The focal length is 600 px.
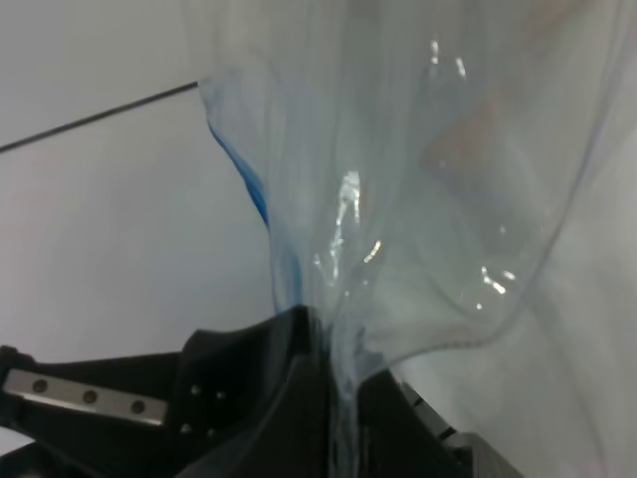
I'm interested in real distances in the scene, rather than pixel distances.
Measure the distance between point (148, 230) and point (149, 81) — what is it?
0.127 m

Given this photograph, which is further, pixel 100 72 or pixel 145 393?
pixel 100 72

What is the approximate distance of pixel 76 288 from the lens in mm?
536

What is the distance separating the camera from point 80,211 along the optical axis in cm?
52.5

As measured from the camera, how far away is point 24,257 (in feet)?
1.714

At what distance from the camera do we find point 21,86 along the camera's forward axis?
49.8 cm

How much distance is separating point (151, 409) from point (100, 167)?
44.8 centimetres

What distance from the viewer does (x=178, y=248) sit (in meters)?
0.542

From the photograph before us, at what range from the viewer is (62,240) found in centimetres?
52.7

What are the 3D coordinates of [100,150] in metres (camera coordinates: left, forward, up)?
(0.187, 0.516, 0.075)

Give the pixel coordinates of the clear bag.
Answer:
(428, 190)

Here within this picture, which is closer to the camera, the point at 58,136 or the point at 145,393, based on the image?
the point at 145,393

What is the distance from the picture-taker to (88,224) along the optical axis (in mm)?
529

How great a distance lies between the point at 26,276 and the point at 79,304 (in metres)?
0.049

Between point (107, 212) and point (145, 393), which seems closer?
point (145, 393)

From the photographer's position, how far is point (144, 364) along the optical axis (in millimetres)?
112

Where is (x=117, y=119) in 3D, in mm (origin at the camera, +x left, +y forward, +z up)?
(170, 513, 101)

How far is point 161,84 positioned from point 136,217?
0.382 feet
